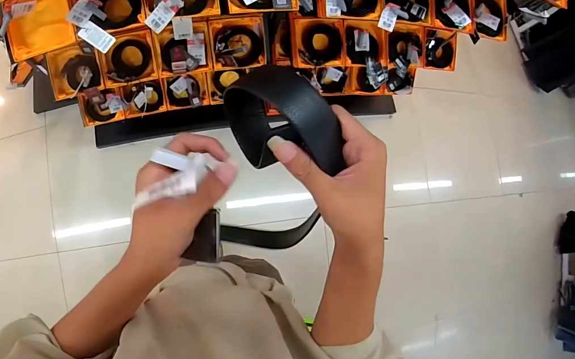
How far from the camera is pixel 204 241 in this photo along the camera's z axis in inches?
10.92

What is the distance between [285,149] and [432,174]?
1694 millimetres

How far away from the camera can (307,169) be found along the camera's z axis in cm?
26.7

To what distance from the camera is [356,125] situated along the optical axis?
0.268 metres

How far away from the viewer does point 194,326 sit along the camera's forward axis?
37.5 centimetres

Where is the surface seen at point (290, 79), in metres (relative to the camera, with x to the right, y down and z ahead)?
(0.005, -0.076, 0.262)

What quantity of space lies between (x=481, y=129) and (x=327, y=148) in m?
1.937

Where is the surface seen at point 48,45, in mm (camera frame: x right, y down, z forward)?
(-489, -325, 601)

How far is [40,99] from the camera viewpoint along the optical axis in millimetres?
1326

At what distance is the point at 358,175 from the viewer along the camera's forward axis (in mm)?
275

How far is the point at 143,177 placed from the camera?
26.9 cm

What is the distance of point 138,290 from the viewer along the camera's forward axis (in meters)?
0.289

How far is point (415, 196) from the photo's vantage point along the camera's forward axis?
1.782m

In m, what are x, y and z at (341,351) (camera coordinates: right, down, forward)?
(0.072, 0.195, 0.374)
